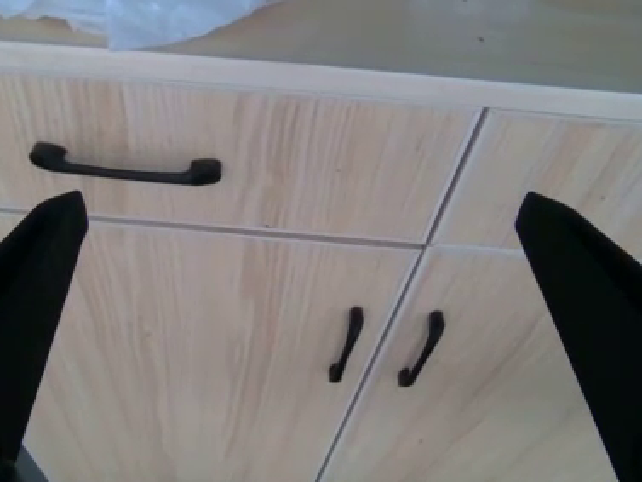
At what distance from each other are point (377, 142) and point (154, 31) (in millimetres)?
154

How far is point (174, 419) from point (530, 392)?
41.9cm

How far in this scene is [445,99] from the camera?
1.129 ft

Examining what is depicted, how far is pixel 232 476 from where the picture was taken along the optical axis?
85.4cm

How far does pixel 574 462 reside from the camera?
0.810 m

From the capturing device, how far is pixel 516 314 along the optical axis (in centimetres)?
52.5

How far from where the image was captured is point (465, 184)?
40.0 centimetres

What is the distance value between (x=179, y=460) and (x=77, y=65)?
2.152ft

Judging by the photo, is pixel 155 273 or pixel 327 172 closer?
pixel 327 172

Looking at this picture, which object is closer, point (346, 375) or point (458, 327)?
point (458, 327)

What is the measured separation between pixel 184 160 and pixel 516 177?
22.4 centimetres

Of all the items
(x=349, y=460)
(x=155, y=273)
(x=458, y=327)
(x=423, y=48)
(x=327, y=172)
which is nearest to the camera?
(x=423, y=48)

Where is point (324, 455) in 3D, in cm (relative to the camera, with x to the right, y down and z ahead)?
(0.3, 29.3, 78.4)

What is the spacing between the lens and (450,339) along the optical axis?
55.6 centimetres

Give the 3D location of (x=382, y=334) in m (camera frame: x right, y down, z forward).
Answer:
(0.056, 0.089, 0.546)

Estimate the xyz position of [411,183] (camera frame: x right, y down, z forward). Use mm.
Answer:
(61, -39, 397)

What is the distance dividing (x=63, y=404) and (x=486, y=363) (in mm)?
495

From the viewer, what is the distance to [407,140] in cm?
36.9

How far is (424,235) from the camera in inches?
17.30

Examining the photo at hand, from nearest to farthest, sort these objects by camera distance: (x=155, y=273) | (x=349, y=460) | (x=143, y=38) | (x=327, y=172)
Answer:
1. (x=143, y=38)
2. (x=327, y=172)
3. (x=155, y=273)
4. (x=349, y=460)

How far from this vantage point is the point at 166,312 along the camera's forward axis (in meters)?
0.517

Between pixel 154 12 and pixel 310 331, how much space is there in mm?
338
